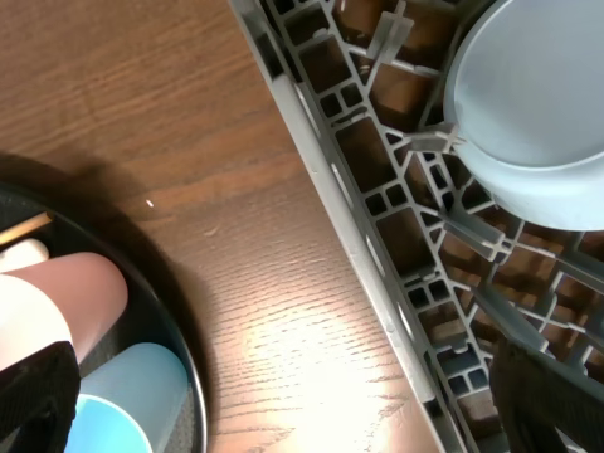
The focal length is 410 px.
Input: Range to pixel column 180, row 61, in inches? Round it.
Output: 10 inches
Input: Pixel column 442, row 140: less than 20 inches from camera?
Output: yes
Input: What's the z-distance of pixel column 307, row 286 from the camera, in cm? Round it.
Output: 29 centimetres
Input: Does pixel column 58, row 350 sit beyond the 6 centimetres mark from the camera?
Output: yes
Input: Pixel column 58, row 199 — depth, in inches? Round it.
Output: 11 inches
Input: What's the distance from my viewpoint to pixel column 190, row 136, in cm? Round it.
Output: 27 centimetres
